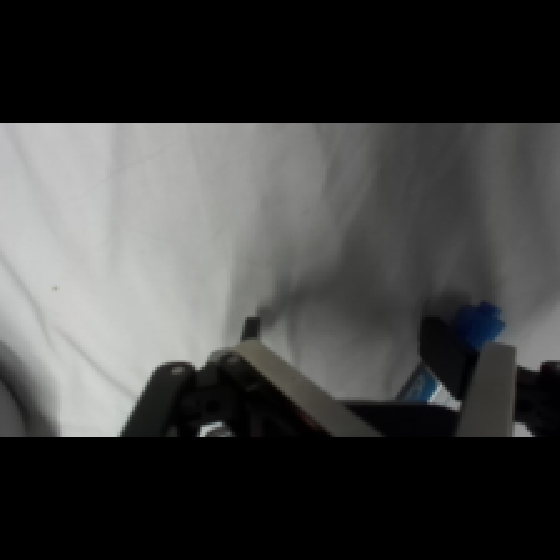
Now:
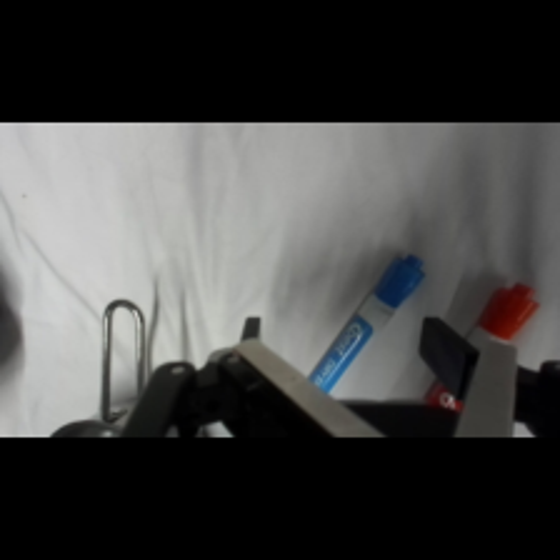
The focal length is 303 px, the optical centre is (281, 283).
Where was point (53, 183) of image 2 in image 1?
[94, 274]
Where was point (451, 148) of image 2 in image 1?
out of view
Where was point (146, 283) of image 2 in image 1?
hidden
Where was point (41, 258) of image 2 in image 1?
[81, 357]
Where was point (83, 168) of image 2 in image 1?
[134, 256]
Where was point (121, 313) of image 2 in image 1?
hidden
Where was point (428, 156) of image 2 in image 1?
out of view
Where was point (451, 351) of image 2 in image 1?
on the gripper
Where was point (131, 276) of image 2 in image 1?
hidden
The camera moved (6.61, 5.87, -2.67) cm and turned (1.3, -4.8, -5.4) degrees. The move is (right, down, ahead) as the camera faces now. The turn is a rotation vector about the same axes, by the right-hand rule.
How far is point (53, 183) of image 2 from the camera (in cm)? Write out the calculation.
Match in image 1: (94, 274)
Lens distortion: small
With the camera's turn undone = (94, 274) rotated by (-1.3, 4.8, 5.4) degrees = (129, 266)
Parallax in y = 266 - 183 = 83 px
Pixels from centre = 266 - 283 = -17 px
Depth = (focal length · move down - pixels from centre · move ahead) / parallax = (303 · 5.87 - (-17) · (-2.67)) / 83 = (1778.61 - 45.39) / 83 = 1733.22 / 83 = 20.9 cm
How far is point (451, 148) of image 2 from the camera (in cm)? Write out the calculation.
Match in image 1: out of view, so can't triangulate
Depth ≈ 15.1 cm
